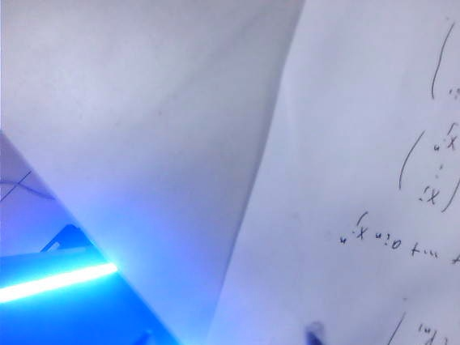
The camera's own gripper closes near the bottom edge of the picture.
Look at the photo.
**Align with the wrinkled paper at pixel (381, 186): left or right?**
Right

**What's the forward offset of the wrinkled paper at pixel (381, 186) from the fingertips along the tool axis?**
0.063 meters

